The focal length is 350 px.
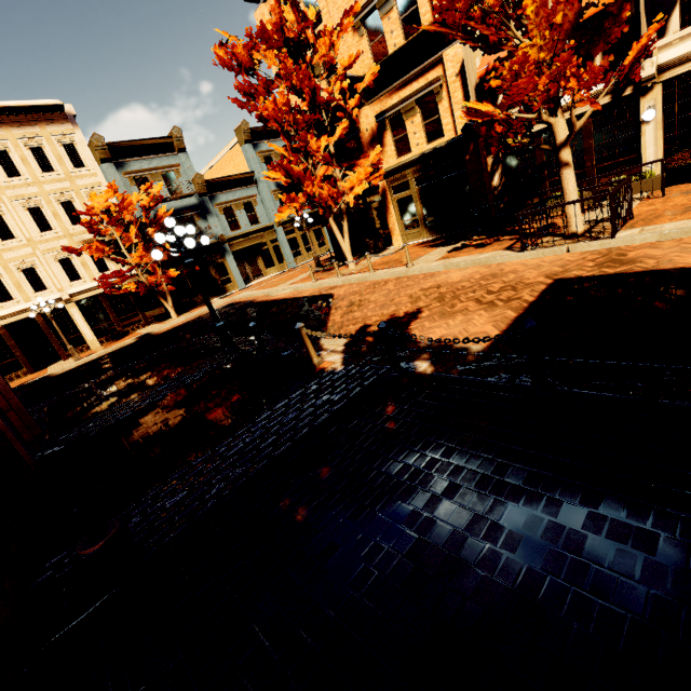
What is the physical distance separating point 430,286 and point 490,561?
27.0ft

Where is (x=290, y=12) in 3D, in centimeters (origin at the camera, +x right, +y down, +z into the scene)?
(-205, -1251, 1298)

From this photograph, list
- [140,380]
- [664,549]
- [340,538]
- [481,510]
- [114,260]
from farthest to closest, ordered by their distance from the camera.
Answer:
[114,260], [140,380], [340,538], [481,510], [664,549]

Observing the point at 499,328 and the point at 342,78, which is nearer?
the point at 499,328

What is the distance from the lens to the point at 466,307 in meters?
7.26

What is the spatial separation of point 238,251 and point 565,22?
25.1m

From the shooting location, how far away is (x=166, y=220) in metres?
8.36

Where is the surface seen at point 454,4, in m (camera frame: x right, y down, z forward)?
(2.42, -7.61, 7.71)

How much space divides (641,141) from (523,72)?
700 cm

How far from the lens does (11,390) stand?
8.02m

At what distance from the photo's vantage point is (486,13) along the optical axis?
7.41 meters

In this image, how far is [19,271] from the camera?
1944cm

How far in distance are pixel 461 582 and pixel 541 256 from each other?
28.9ft

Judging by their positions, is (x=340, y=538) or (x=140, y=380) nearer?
(x=340, y=538)

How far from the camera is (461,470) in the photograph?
121 inches

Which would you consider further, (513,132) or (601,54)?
(601,54)

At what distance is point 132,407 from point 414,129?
16334 millimetres

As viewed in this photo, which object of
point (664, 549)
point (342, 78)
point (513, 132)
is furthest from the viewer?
point (342, 78)

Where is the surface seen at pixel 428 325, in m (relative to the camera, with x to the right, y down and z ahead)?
(1.67, -0.40, 7.00)

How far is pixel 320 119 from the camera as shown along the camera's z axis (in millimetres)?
15359

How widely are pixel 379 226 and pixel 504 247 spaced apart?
10578mm

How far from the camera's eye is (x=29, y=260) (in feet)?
64.3

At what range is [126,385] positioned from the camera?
10016 mm
